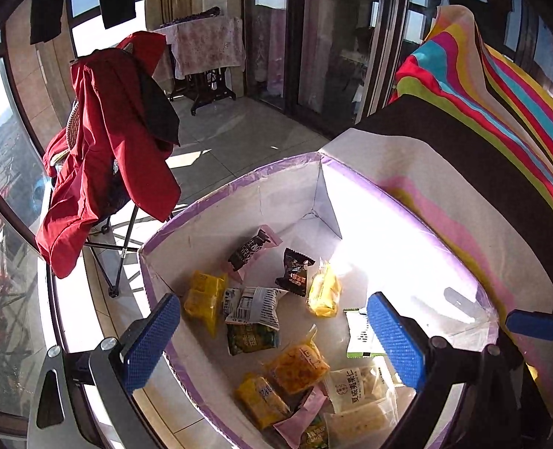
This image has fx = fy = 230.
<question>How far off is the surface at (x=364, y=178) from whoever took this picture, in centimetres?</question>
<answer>24.7</answer>
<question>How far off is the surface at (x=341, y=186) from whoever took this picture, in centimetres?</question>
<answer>28.0</answer>
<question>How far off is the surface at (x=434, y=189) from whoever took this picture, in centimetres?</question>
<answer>18.6</answer>
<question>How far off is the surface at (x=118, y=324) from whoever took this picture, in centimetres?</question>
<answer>63.0</answer>
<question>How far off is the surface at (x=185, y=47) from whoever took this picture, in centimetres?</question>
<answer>103.3</answer>
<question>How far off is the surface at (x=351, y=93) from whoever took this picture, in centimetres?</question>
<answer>112.1</answer>
